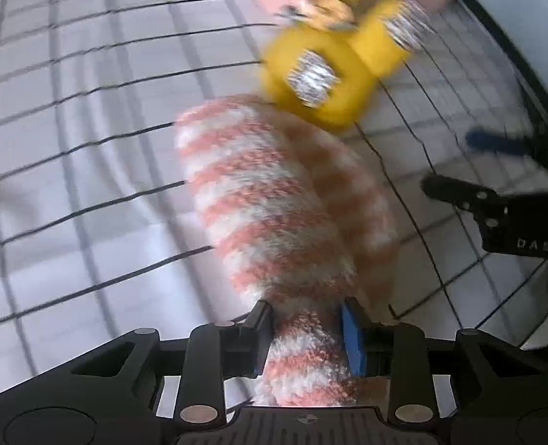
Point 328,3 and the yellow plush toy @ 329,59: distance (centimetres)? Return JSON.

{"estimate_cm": 3.6}

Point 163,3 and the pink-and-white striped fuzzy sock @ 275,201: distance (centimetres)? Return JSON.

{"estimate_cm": 20.3}

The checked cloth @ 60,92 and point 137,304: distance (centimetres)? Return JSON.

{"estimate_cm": 14.5}

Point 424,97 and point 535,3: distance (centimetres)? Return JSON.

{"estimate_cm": 22.5}

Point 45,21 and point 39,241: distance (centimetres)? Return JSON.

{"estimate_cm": 17.7}

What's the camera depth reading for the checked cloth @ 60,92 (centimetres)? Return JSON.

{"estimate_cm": 19.7}

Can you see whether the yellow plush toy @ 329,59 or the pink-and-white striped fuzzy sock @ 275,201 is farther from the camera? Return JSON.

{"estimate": "yellow plush toy"}

